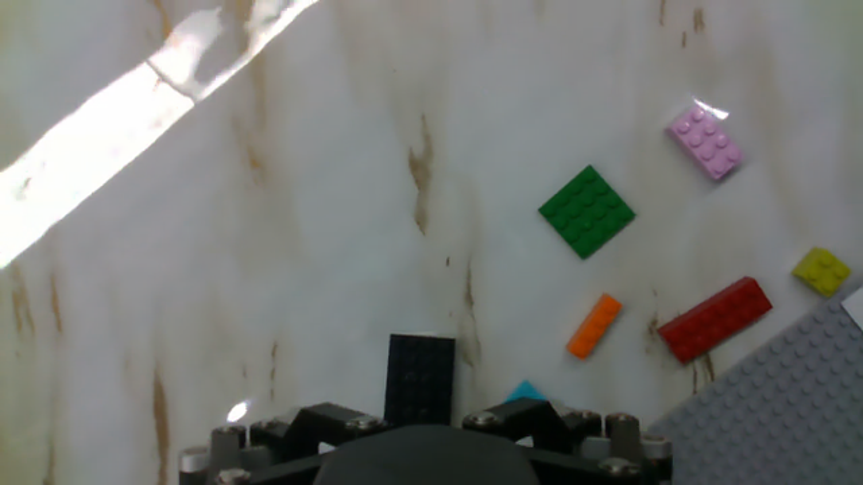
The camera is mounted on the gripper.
### Which side of the image centre is crowded by the grey studded baseplate, right or left?
right

### Should a person facing the camera turn left to look at the yellow Lego brick at [819, 270]?
yes

### Looking from the camera, should the label 'the green brick at [585, 210] is on the right of the grey studded baseplate' be rejected?
yes

### If this photo were rotated 180 degrees, which side of the yellow Lego brick at [819, 270] would the green brick at [585, 210] be on: right or left?
right

### With a dark bar growing down from the image's top, would the green brick at [585, 210] stay uncovered longer than the grey studded baseplate?
no

